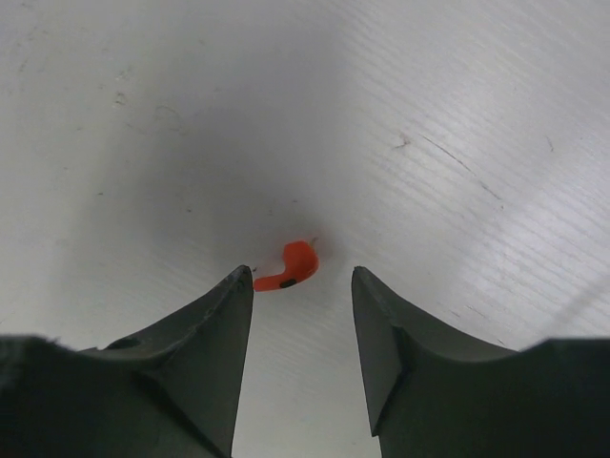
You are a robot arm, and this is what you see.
Along the viewing direction, how far away is the spot at pixel (564, 59)? Roughly 5.1 inches.
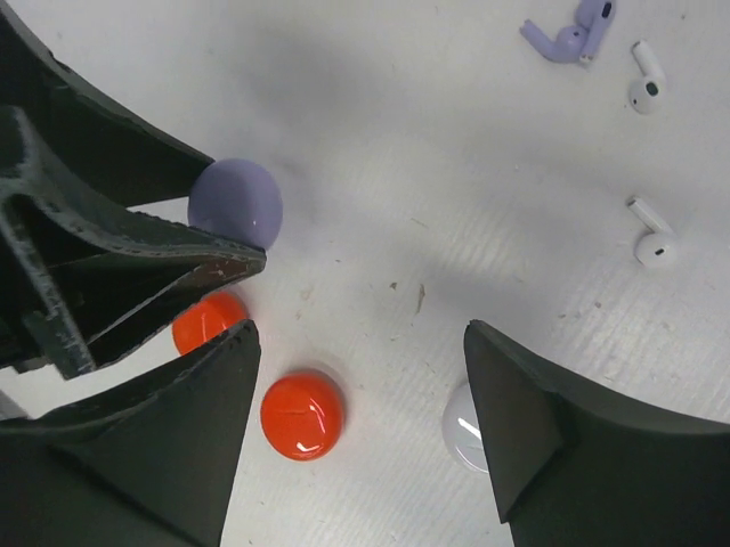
Along the viewing direction, how far away is the spot at pixel (218, 120)? Roughly 10.8 inches.
